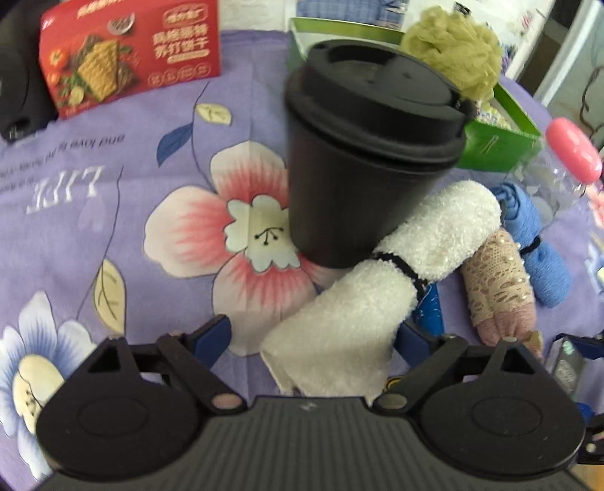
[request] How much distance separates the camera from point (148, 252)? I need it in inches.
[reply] Maybe 6.5 in.
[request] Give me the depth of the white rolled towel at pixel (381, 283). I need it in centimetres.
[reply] Approximately 13.9 cm.
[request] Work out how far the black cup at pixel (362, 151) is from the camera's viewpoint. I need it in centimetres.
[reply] Its depth is about 9.3 cm.
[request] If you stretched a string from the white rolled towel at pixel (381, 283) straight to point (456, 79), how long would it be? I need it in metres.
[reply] Estimated: 0.272 m.
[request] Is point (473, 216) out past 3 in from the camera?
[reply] yes
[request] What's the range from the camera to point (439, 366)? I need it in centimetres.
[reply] 7.4 cm or so.
